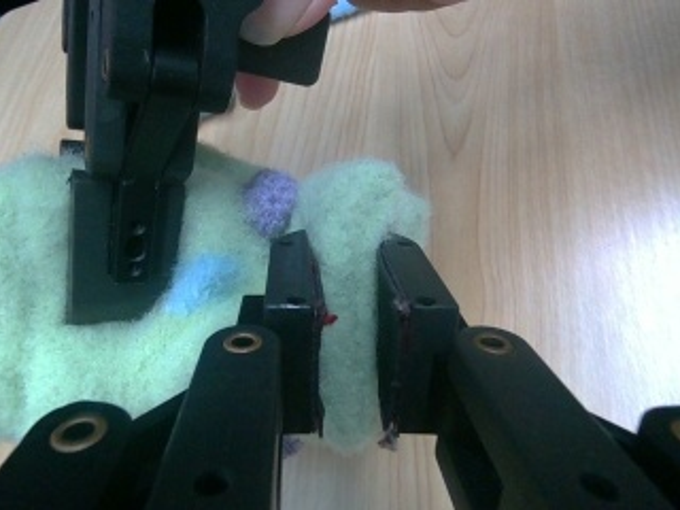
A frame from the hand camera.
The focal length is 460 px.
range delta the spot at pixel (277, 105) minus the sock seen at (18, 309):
175 millimetres
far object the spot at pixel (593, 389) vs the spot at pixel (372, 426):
the spot at pixel (593, 389)
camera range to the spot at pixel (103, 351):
96 millimetres
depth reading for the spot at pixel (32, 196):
107 millimetres
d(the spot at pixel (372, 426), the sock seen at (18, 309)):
84 millimetres
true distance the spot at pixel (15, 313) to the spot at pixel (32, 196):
29 millimetres
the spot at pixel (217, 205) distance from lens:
119 millimetres
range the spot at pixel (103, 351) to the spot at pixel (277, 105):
211 millimetres
